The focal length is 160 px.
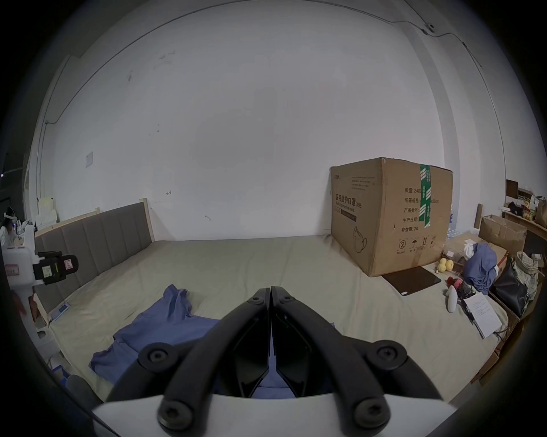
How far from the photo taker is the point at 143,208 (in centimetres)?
108.5

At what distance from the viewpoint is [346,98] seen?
36.72 inches

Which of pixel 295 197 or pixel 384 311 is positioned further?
pixel 295 197

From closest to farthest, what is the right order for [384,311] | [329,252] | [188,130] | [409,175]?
1. [384,311]
2. [409,175]
3. [329,252]
4. [188,130]

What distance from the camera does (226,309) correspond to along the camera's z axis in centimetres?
47.8

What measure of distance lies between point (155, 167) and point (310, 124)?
1263 mm

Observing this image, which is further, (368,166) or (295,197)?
(295,197)

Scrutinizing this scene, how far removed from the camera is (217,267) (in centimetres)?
77.4

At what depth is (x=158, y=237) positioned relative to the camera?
1.205m

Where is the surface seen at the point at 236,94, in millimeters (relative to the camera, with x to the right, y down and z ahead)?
(-274, -926, 948)

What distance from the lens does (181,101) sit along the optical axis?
0.945 meters

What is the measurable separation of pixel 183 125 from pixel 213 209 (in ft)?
2.381

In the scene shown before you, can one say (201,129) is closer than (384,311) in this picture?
No

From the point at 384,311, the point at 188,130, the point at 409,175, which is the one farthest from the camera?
the point at 188,130

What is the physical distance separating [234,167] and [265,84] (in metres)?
0.685

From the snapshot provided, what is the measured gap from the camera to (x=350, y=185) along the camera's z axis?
80.0 centimetres

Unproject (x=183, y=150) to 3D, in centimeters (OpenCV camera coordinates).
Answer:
(-69.2, -52.4, 104.8)

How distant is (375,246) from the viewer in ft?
1.893

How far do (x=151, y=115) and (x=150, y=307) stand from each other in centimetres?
147.1

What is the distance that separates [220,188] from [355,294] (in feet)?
3.436

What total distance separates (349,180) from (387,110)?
0.895 meters

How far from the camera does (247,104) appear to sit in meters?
0.972

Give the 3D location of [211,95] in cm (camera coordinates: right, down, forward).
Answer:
(-47.5, -94.6, 94.5)
